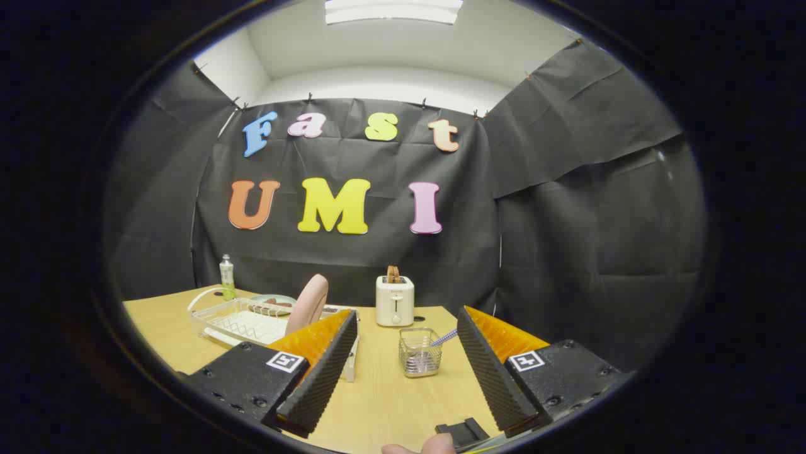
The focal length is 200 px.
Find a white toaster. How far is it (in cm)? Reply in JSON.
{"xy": [393, 294], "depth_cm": 59.1}
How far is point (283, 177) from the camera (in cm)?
88.7
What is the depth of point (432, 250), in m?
0.998
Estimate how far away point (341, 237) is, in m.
0.918
